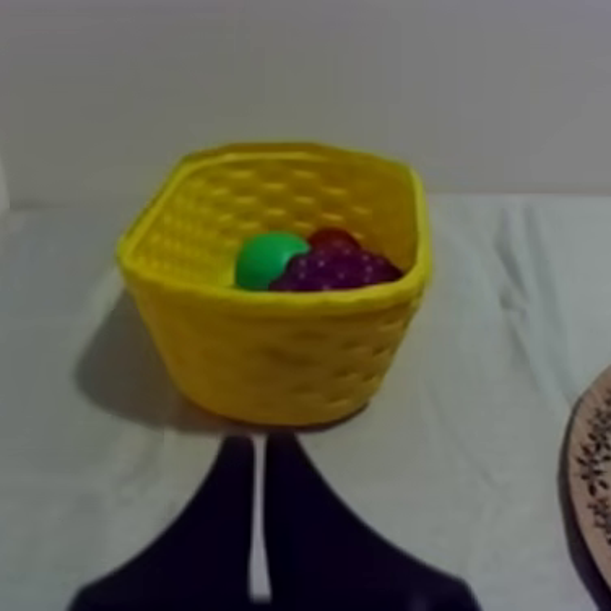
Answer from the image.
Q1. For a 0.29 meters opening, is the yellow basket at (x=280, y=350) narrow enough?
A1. Yes

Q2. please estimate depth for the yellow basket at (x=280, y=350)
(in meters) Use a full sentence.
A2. The distance from the camera to the yellow basket at (x=280, y=350) is 0.346 meters.

